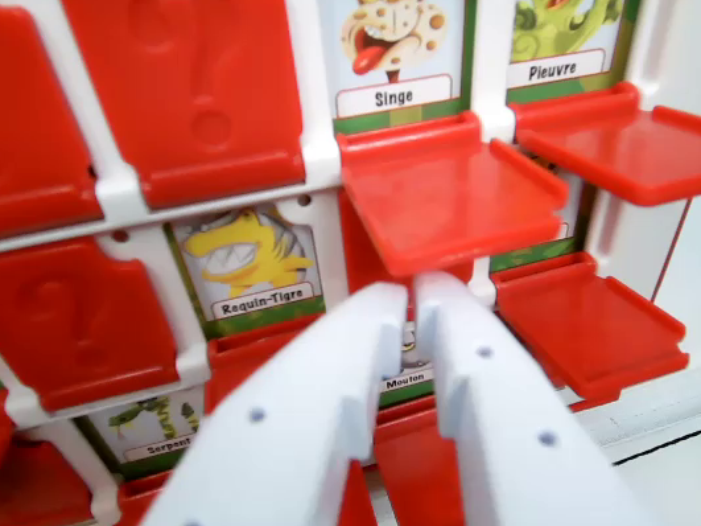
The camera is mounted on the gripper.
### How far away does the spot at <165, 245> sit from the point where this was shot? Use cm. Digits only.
8

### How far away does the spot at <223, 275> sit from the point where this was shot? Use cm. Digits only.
9

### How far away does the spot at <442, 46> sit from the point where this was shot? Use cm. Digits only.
8

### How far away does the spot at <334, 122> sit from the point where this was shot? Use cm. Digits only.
8

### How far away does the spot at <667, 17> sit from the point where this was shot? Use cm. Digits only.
8

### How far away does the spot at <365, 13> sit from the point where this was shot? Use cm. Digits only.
7

